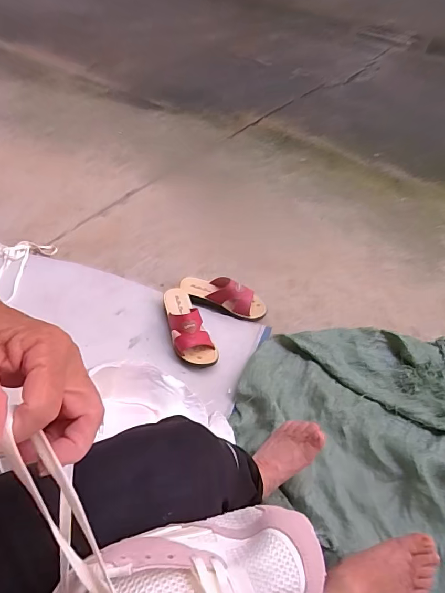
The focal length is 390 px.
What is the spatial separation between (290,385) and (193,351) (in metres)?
0.23

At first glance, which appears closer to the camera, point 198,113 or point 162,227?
point 162,227

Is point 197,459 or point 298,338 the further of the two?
point 298,338

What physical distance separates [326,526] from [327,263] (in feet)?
2.40

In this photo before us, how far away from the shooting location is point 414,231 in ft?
4.42

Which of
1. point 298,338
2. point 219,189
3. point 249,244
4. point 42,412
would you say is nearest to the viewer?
point 42,412

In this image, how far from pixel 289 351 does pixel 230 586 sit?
27.26 inches

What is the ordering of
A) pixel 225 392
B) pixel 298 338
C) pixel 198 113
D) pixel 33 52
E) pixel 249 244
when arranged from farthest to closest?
pixel 33 52 → pixel 198 113 → pixel 249 244 → pixel 298 338 → pixel 225 392

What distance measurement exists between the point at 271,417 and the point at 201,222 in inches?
29.88

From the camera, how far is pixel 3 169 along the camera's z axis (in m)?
1.32

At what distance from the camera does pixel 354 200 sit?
1.45 meters

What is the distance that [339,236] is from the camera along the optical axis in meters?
1.28

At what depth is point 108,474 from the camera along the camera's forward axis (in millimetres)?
307

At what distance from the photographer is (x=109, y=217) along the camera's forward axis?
49.57 inches

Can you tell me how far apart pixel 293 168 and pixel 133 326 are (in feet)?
3.29

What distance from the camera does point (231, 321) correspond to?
38.42 inches

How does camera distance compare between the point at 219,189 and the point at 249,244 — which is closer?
the point at 249,244

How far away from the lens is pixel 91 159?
1438mm

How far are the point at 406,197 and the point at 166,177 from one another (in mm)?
942

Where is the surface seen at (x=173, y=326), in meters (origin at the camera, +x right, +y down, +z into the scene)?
(-0.111, 0.069, 0.886)

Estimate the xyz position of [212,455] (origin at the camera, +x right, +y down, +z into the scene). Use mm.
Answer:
(-9, 145, 355)

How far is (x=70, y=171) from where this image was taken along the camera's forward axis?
1.35 metres

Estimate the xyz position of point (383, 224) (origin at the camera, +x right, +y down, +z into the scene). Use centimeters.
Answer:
(56.0, -24.9, 135.5)
